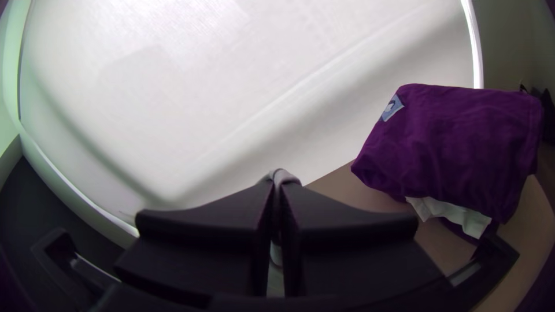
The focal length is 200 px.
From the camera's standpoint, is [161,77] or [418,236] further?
[161,77]

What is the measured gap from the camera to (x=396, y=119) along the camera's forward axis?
28.4cm

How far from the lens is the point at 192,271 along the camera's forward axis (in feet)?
0.10

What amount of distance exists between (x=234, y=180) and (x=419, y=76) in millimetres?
666

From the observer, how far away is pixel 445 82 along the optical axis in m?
0.46

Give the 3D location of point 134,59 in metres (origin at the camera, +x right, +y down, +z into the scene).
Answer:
(-0.359, -0.184, 0.378)

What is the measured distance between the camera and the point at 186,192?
66.6 cm

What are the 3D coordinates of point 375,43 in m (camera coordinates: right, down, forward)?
(0.238, -0.219, 0.408)

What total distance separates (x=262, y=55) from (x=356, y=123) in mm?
311

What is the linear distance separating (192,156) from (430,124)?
0.60 m

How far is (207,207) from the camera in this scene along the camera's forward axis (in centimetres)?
5.5

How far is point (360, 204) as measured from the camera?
0.38m

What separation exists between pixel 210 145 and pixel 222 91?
0.577ft

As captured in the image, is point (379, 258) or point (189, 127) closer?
point (379, 258)

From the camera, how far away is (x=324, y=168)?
54.2 cm

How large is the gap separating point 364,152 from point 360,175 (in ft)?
0.13

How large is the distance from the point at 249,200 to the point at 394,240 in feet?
0.16

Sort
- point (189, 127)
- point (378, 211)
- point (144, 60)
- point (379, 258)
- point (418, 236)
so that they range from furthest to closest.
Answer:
point (189, 127), point (144, 60), point (378, 211), point (418, 236), point (379, 258)

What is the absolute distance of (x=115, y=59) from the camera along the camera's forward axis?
1.197 ft

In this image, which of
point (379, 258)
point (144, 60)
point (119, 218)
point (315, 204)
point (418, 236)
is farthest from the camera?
point (119, 218)

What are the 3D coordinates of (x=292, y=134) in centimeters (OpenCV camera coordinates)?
(3.9, 0.7, 54.2)

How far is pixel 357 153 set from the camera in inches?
19.71

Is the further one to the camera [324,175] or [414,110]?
[324,175]
